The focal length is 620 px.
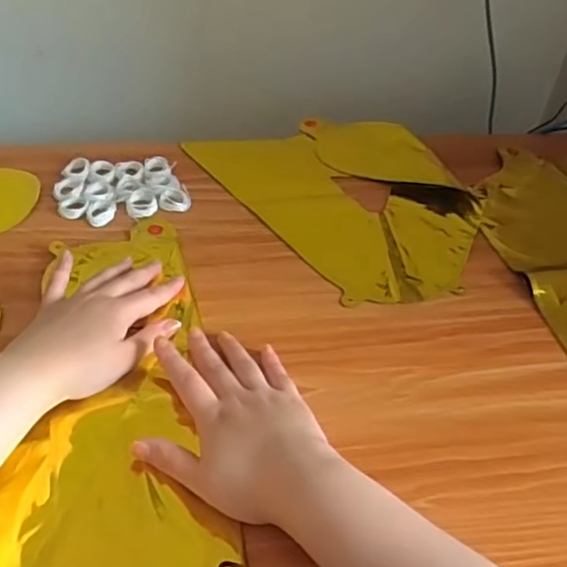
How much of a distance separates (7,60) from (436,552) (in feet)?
2.89

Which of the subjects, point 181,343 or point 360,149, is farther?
point 360,149

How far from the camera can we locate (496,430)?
1.549ft

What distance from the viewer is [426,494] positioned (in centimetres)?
44.0

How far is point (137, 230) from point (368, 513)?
14.38 inches

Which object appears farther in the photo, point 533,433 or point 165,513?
point 533,433

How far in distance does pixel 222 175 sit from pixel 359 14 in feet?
1.13

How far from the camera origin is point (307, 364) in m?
0.51

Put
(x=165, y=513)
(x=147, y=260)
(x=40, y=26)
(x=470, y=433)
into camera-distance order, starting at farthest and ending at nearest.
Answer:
1. (x=40, y=26)
2. (x=147, y=260)
3. (x=470, y=433)
4. (x=165, y=513)

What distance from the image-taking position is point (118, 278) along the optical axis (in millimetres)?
542

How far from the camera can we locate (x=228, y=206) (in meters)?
0.64

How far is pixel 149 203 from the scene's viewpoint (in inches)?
25.04

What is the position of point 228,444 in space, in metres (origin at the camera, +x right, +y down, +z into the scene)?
(-0.037, 0.108, 0.420)

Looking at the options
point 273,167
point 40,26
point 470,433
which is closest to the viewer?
point 470,433

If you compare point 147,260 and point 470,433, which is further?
point 147,260

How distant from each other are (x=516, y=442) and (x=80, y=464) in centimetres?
31.7

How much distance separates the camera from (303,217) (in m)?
0.63

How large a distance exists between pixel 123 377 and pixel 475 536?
281mm

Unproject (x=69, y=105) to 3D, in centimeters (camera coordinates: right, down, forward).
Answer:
(-32.7, -27.1, 93.7)

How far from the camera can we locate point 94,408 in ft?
1.56

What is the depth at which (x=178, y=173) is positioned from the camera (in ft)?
2.21

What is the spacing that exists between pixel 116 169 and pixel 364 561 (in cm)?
47.8

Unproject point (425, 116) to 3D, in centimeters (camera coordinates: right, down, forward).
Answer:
(19.7, -23.3, 86.5)
